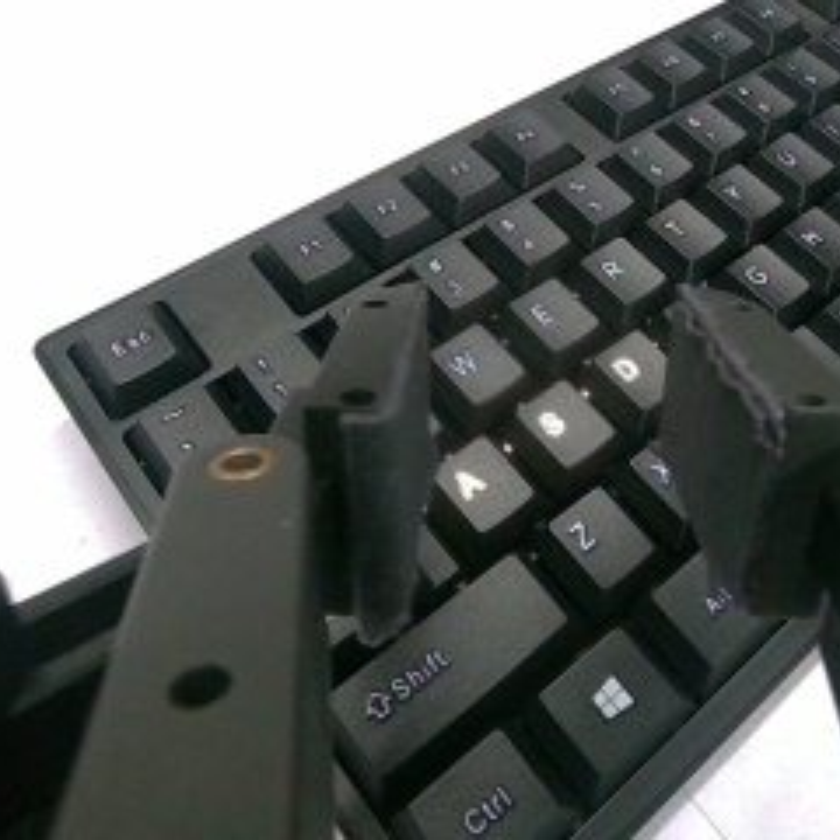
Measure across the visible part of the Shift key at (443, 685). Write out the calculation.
True span: about 3.8 cm
Edges: (346, 764), (551, 600)
Apparent span = sqrt((551 - 346)^2 + (764 - 600)^2) = 263 px
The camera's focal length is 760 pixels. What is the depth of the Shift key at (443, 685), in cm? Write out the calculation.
Distance = focal length * true span / apparent span = 760 * 3.8 / 263 = 11.0 cm
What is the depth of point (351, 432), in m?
0.076
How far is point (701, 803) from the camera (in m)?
0.122
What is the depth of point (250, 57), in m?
0.210
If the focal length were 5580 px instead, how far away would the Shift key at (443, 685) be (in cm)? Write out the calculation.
Distance = focal length * true span / apparent span = 5580 * 3.8 / 263 = 80.6 cm
